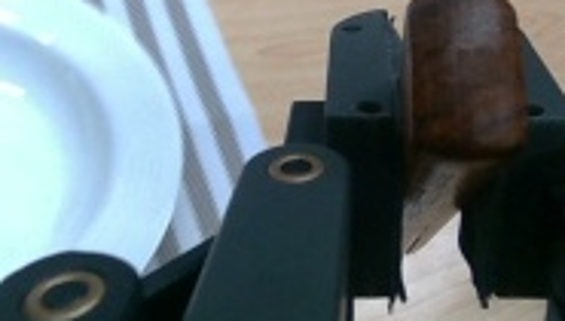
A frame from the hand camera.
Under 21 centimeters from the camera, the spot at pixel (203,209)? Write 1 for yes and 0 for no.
0
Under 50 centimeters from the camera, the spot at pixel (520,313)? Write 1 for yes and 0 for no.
1
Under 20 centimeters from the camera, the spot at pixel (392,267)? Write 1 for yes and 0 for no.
1
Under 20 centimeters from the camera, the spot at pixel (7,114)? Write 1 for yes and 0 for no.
0
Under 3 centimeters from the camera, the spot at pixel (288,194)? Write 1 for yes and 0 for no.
0
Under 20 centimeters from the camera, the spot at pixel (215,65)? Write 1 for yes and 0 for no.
0
